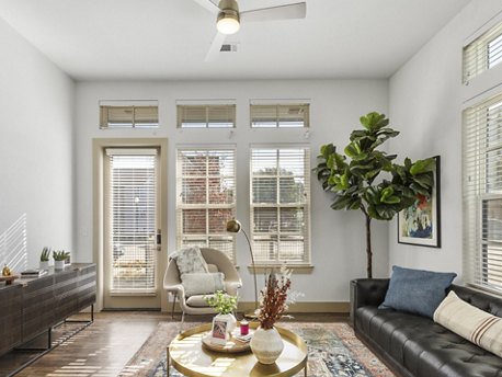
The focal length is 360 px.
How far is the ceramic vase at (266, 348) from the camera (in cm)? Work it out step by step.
Opposite edges: (267, 328), (267, 364)
Real span ≈ 22.2 cm
Span in pixels = 364 − 328 = 36 px
Distance = focal length × real span ÷ span in pixels = 360 × 22.2 ÷ 36 = 222.0 cm
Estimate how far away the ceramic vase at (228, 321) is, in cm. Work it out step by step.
Opposite edges: (213, 320), (237, 320)
Real span ≈ 16.9 cm
Span in pixels = 237 − 213 = 24 px
Distance = focal length × real span ÷ span in pixels = 360 × 16.9 ÷ 24 = 253.5 cm
